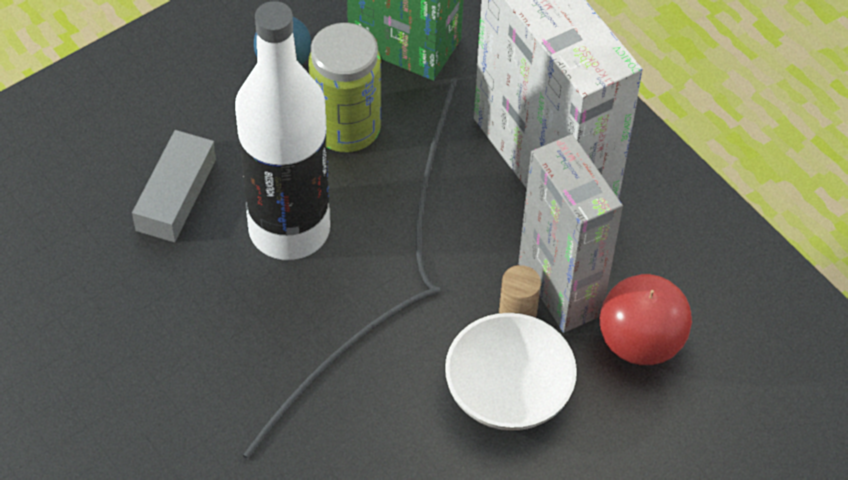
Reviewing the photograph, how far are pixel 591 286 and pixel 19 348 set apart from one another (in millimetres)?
514

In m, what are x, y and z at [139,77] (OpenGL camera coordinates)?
(-0.282, 0.161, -1.829)

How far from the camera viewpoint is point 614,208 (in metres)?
1.536

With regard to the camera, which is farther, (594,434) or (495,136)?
(495,136)

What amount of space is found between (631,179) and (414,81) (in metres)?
0.239

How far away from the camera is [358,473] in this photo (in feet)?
5.224

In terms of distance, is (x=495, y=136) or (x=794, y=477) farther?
(x=495, y=136)

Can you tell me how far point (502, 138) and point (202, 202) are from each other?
29.1cm

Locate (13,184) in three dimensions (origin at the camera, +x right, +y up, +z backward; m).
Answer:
(-0.390, 0.053, -1.754)

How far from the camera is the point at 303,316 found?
167.9 cm

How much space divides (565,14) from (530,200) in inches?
6.48

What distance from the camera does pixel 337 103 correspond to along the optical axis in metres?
1.714

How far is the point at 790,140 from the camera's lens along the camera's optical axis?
286.7cm

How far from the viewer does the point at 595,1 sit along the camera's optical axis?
301.8cm

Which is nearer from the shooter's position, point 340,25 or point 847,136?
point 340,25

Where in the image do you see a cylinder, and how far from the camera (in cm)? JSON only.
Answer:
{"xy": [520, 291], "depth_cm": 163.7}

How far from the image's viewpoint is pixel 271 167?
1.593 m

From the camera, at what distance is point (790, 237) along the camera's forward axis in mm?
2766
